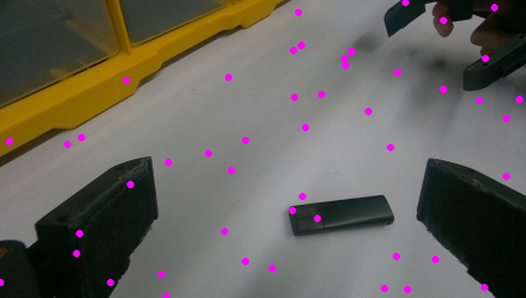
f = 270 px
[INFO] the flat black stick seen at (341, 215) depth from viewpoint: 0.157 meters
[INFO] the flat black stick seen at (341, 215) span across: 0.016 meters
